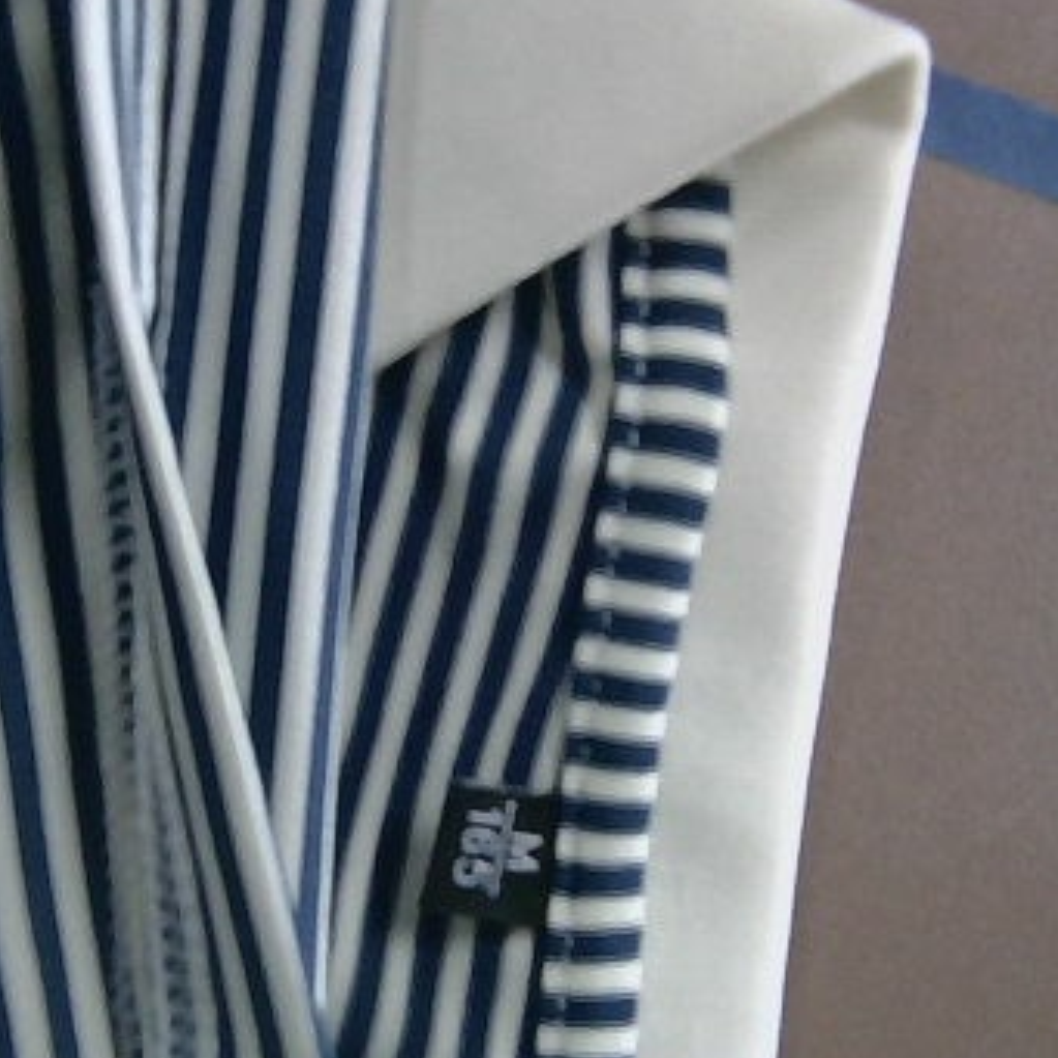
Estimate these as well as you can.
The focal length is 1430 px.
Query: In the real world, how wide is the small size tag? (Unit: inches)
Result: Approx. 0.5 inches
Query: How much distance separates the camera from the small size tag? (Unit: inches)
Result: Approx. 5.8 inches
